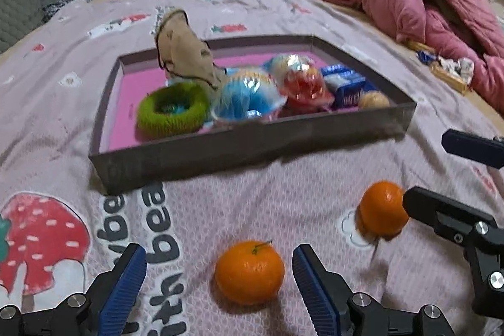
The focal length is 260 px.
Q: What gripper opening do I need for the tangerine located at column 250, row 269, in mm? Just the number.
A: 37
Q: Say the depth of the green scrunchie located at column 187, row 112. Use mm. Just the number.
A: 209
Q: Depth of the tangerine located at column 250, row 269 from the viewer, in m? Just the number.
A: 0.125
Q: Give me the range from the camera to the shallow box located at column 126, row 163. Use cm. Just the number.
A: 16.9
